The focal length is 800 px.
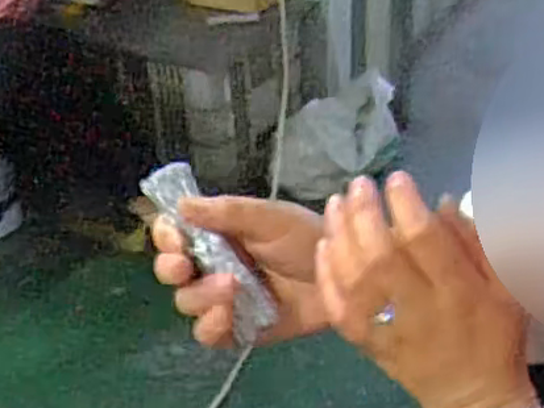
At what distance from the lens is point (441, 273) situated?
1.326 ft

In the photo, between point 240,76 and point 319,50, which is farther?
point 319,50

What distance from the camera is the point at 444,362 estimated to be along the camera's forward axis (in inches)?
16.50

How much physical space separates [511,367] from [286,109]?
1288mm

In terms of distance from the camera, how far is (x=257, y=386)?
1107mm

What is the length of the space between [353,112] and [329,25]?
0.279 metres

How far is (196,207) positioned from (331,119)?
120.0cm

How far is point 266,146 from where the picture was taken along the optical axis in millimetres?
1664

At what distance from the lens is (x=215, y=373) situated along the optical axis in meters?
1.205

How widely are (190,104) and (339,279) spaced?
3.650 feet

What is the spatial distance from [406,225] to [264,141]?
1259 mm

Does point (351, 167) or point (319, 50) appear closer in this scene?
point (351, 167)

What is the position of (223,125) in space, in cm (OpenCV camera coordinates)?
(-9.1, -14.8, 152.1)

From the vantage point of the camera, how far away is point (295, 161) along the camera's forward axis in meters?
1.589

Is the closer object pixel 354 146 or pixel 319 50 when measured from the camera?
pixel 354 146

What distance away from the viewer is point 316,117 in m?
1.634

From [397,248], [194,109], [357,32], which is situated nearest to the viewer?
[397,248]

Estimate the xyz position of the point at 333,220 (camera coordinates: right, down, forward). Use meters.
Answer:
(0.033, 0.009, 0.430)

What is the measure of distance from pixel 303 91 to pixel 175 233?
134.9 cm

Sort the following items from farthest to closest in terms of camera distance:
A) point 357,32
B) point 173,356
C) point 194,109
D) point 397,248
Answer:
point 357,32 → point 194,109 → point 173,356 → point 397,248

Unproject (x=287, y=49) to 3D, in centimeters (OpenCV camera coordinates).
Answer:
(3.3, -31.9, 165.7)

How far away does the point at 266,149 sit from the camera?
65.39 inches

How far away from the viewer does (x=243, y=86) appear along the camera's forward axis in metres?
1.561
